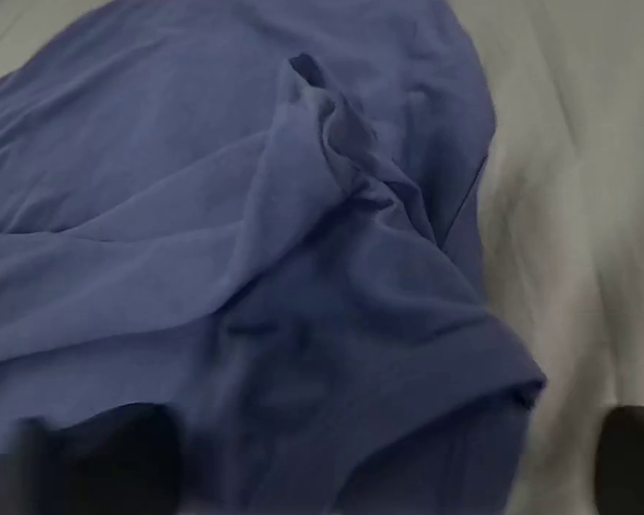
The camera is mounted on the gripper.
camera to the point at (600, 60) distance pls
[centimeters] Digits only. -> 14.6
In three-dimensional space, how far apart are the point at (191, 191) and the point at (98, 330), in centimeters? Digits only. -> 9.2
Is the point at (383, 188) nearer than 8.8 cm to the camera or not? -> no
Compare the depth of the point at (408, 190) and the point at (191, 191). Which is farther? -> point at (191, 191)
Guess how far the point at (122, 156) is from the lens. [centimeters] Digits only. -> 20.1
